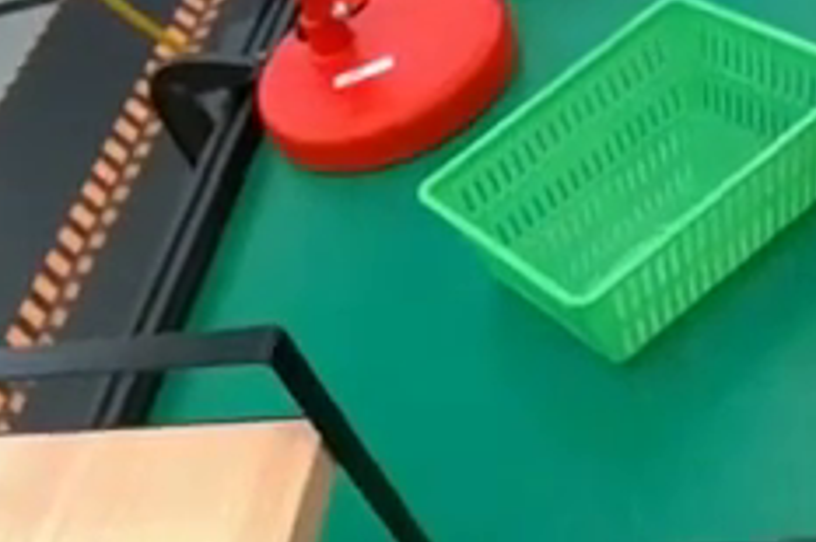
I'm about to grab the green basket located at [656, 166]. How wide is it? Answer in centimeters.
16.2

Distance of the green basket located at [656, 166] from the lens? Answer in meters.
0.531

